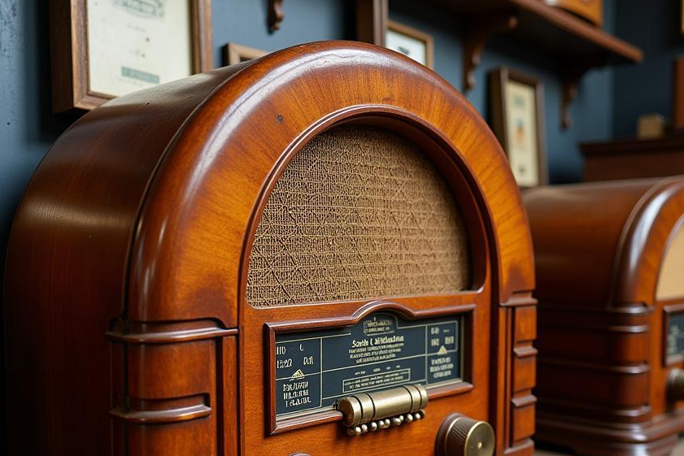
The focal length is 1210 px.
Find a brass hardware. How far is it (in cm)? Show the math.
Location: (382, 409)
Edge pixels: (344, 417), (427, 398)
Size in pixels = sqrt((427 - 344)^2 + (417 - 398)^2) = 85 px
True size: about 6.4 cm
Depth = focal length * true size / size in pixels = 1210 * 6.4 / 85 = 91.1 cm
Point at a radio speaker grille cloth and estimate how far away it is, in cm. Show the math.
Location: (357, 223)
Edge pixels: (254, 244), (455, 206)
Size in pixels = sqrt((455 - 254)^2 + (244 - 206)^2) = 205 px
True size: about 15.6 cm
Depth = focal length * true size / size in pixels = 1210 * 15.6 / 205 = 92.1 cm
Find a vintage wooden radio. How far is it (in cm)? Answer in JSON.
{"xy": [262, 347], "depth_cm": 83.2}
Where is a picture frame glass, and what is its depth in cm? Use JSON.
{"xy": [135, 21], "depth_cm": 106.4}
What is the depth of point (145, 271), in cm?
77.0
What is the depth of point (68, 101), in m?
0.990
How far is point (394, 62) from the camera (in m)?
0.912
